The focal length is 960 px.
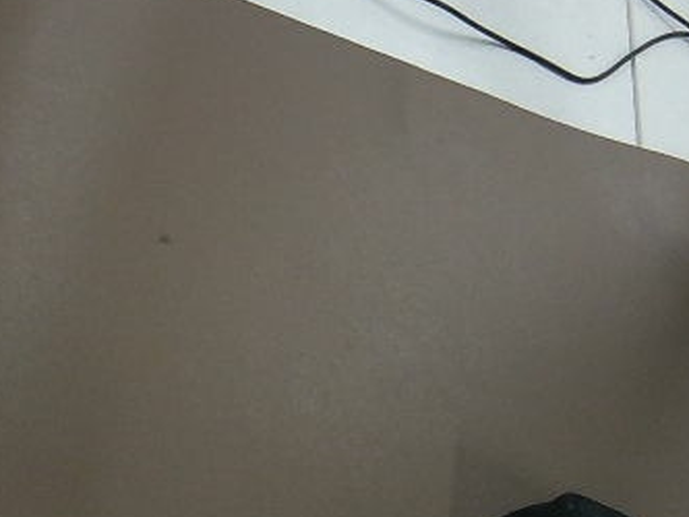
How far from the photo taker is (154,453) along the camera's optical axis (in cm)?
27.5

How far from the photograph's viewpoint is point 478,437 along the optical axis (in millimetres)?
327

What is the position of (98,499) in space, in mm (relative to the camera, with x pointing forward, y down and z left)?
(262, 68, 69)

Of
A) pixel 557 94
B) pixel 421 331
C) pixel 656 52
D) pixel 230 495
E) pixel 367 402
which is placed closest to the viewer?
pixel 230 495

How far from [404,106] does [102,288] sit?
5.99 inches

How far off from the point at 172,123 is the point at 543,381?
16.0 centimetres

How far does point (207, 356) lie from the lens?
0.977 ft

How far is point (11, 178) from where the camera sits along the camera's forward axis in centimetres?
29.8

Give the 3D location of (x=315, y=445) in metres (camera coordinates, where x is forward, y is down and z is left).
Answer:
(0.299, 0.059, 0.009)

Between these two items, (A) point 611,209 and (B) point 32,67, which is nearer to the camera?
(B) point 32,67

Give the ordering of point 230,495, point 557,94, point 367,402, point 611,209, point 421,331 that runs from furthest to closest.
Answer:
1. point 557,94
2. point 611,209
3. point 421,331
4. point 367,402
5. point 230,495

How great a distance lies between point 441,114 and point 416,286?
83 mm

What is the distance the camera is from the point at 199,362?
296 mm

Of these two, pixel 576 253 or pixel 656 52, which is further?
pixel 656 52

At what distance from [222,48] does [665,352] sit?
0.205 m

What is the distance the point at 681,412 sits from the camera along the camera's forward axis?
37.1 cm

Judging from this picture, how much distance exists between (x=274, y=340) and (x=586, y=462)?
4.70 inches

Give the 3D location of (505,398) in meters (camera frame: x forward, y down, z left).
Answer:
(0.340, 0.049, -0.056)

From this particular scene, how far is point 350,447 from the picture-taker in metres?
0.304

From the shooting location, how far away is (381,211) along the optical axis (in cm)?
35.7

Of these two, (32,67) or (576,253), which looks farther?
(576,253)

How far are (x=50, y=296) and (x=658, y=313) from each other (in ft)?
0.778

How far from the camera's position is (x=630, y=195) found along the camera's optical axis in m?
0.416
